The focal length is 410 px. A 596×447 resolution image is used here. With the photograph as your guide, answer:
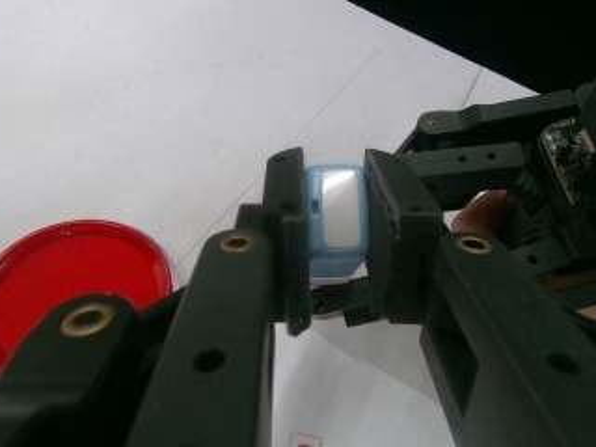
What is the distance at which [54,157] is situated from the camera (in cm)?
22.4

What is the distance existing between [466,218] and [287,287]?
11.2cm

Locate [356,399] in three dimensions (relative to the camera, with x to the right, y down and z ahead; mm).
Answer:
(27, 81, 184)

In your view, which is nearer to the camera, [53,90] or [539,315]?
[539,315]

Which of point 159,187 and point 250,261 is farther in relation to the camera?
point 159,187

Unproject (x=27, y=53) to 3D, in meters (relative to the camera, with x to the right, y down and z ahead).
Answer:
(-0.177, -0.111, 0.265)

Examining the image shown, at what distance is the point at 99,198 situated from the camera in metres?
0.215

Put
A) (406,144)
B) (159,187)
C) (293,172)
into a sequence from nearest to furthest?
1. (293,172)
2. (406,144)
3. (159,187)

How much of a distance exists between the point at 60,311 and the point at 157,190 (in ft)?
0.564

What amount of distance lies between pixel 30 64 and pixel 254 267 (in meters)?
0.271

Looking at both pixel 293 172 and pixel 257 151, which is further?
pixel 257 151

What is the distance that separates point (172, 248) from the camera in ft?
0.682

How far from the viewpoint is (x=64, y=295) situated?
17.0cm

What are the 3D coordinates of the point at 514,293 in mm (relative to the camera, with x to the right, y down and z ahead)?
(35, 11, 65)

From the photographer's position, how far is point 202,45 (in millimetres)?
316

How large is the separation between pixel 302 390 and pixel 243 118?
0.592 ft

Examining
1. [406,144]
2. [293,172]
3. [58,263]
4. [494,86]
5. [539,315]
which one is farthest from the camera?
[494,86]

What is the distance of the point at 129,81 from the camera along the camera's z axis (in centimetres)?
27.3

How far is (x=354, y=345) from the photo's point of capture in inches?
7.86

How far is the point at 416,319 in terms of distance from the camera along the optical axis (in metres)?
0.094

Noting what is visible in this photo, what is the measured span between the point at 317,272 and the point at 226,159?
15.5 cm

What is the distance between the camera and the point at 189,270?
0.666 feet

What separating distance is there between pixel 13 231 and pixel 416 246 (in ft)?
0.634
